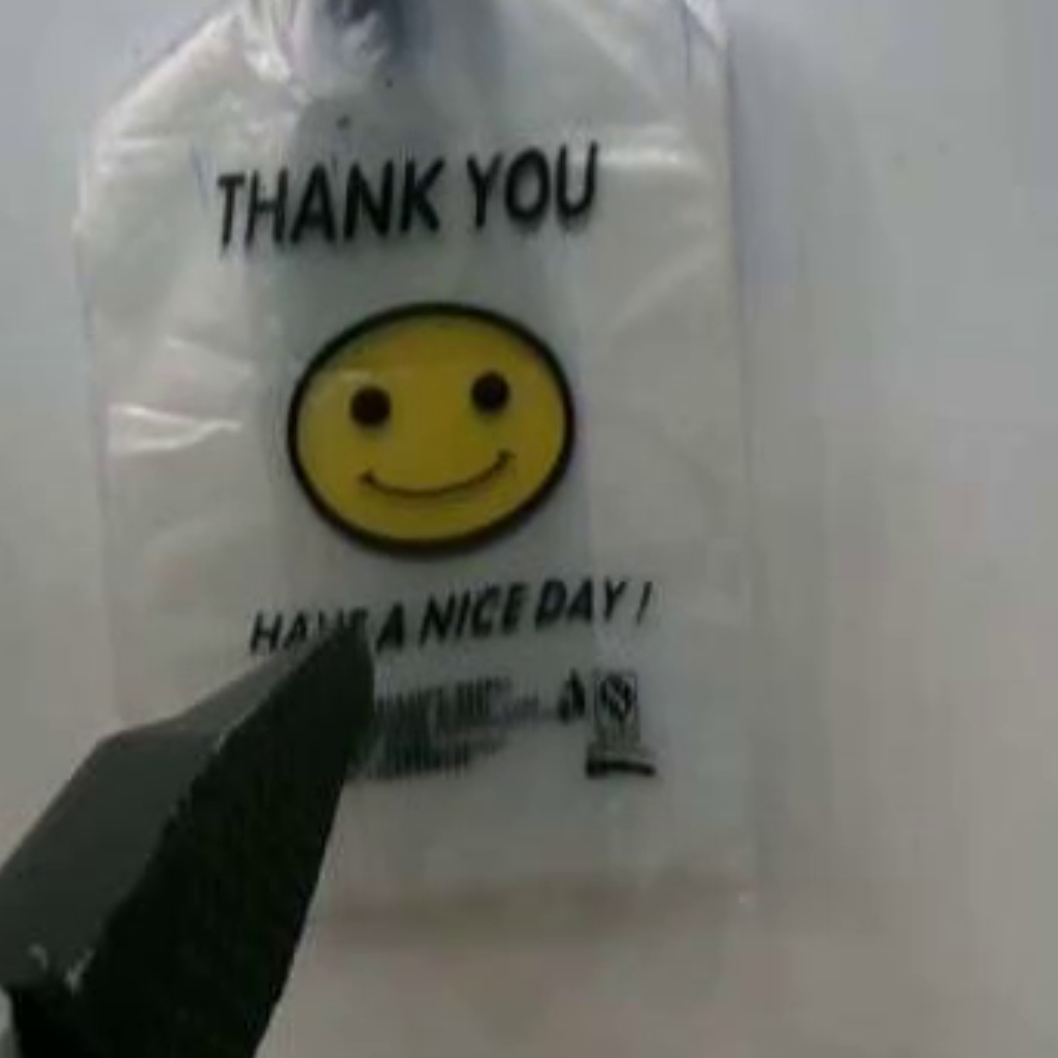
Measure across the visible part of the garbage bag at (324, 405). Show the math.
Physical size ≈ 31.6 cm
Endpoints: (96, 417), (744, 383)
Size in pixels = √((744 - 96)² + (417 - 383)²) = 649 px
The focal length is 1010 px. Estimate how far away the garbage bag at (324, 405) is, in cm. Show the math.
Distance from the camera = focal length · physical size / size in pixels = 1010 · 31.6 / 649 = 49.2 cm
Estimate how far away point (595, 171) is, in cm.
46.7
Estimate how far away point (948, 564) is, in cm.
51.3
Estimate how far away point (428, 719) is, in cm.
51.8
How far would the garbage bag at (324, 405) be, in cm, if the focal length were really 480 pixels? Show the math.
Distance from the camera = focal length · physical size / size in pixels = 480 · 31.6 / 649 = 23.4 cm
